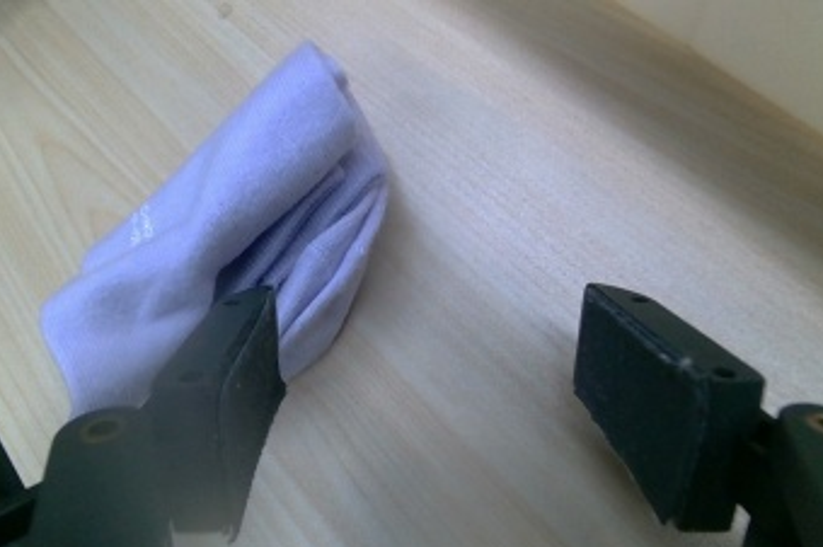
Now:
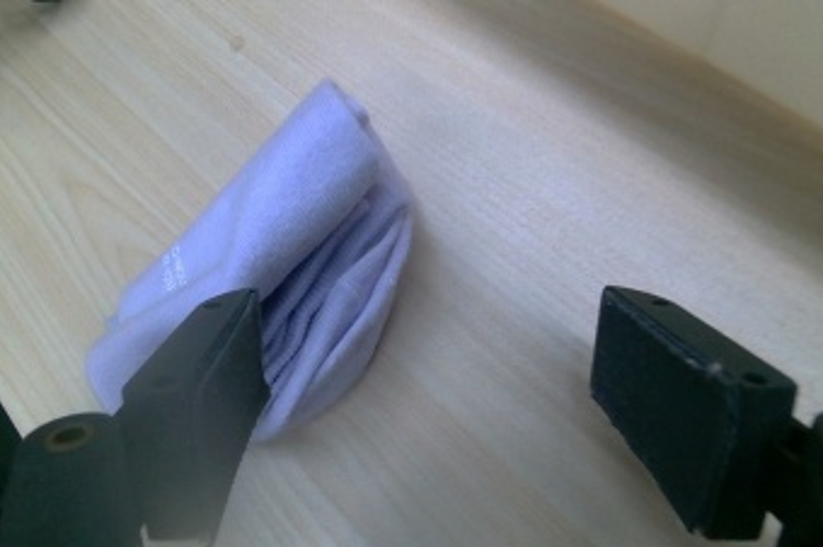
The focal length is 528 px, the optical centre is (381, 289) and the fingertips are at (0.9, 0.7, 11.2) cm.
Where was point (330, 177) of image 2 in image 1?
[304, 137]
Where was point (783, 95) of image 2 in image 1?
[765, 87]
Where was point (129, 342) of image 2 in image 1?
[86, 295]
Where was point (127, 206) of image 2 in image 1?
[101, 168]
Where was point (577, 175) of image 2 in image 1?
[557, 158]
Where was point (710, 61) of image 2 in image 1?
[696, 49]
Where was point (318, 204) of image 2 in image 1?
[290, 164]
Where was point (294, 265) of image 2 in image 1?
[264, 228]
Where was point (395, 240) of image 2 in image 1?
[369, 210]
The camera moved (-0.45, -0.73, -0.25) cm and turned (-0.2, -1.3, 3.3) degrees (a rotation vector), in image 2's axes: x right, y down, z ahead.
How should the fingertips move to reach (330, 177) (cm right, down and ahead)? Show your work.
In image 1: (304, 137)
Lens distortion: small
Without the rotation = (304, 137) rotated by (0.2, 1.3, -3.3) degrees = (307, 140)
Shift in y = 140 - 177 = -37 px
Pixels from centre = 140 - 289 = -149 px
Depth = (focal length * move down - pixels from centre * move ahead) / shift = (528 * (-0.73) - (-149) * (-0.25)) / (-37) = (-385.44 - 37.25) / (-37) = -422.69 / (-37) = 11.4 cm
Right of the camera = (x - centre x) * depth / focal length = (330 - 381) * 11.4 / 528 = -1.1 cm
Down from the camera = (y - centre y) * depth / focal length = (177 - 289) * 11.4 / 528 = -2.4 cm
From the fingertips = (right, down, depth) - fingertips = (-1.1, -2.4, 11.4) - (0.9, 0.7, 11.2) = (-2.0, -3.1, 0.2) cm
Would the fingertips close on that exact spot? no
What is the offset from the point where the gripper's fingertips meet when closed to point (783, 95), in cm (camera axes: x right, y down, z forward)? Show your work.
In image 1: (765, 87)
Lens distortion: small
Without the rotation = (765, 87) rotated by (0.2, 1.3, -3.3) degrees = (772, 59)
Shift in y = 59 - 95 = -36 px
Pixels from centre = 59 - 289 = -230 px
Depth = (focal length * move down - pixels from centre * move ahead) / shift = (528 * (-0.73) - (-230) * (-0.25)) / (-36) = (-385.44 - 57.5) / (-36) = -442.94 / (-36) = 12.3 cm
Right of the camera ≈ 9.5 cm
Down from the camera ≈ -4.6 cm
From the fingertips = (right, down, depth) - fingertips = (9.5, -4.6, 12.3) - (0.9, 0.7, 11.2) = (8.6, -5.3, 1.1) cm
Would the fingertips close on that exact spot? no
